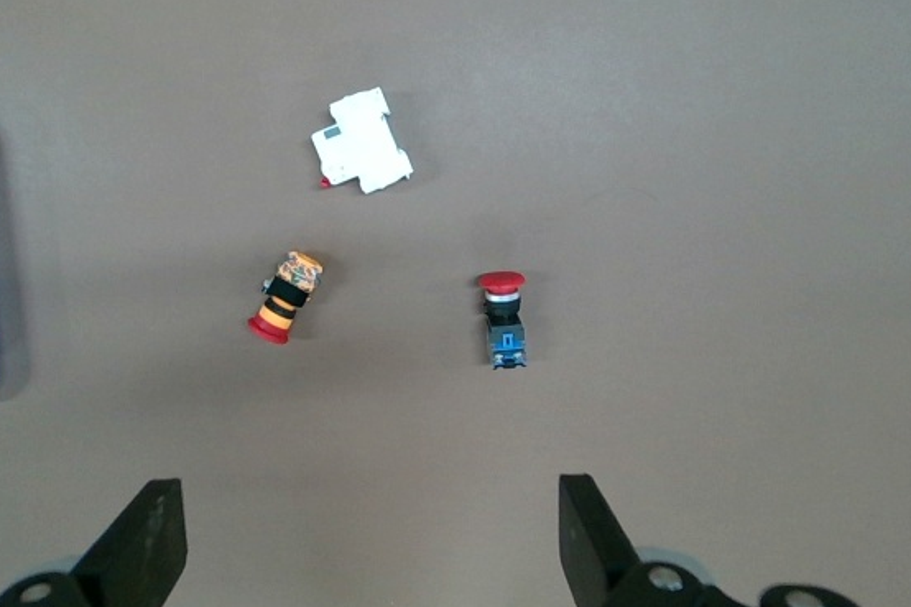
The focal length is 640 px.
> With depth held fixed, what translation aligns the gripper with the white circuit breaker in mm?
The offset is 28 mm left and 108 mm up.
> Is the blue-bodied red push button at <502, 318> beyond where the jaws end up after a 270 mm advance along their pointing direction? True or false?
True
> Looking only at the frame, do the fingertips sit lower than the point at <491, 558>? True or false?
False.
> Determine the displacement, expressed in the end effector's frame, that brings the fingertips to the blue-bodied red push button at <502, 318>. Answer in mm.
In the end effector's own frame, reaching the blue-bodied red push button at <502, 318> takes a move of 89 mm right, 35 mm down and 367 mm forward.
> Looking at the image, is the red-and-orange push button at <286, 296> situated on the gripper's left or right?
Left, as far as I can tell.
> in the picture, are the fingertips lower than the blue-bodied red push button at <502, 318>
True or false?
True.
